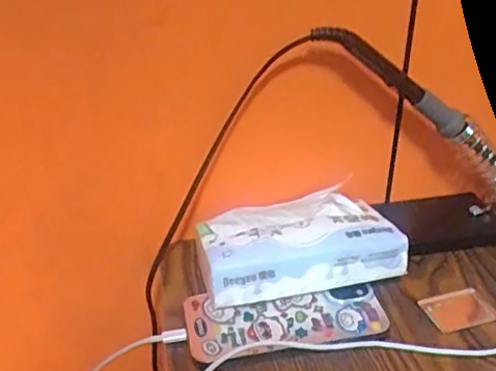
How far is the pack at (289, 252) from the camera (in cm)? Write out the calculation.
Opposite edges: (202, 274), (405, 234)
Physical span: about 16.0 cm
Span in pixels = sqrt((405 - 202)^2 + (274 - 234)^2) = 207 px
Focal length: about 580 px
Depth = focal length * physical span / span in pixels = 580 * 16.0 / 207 = 44.8 cm
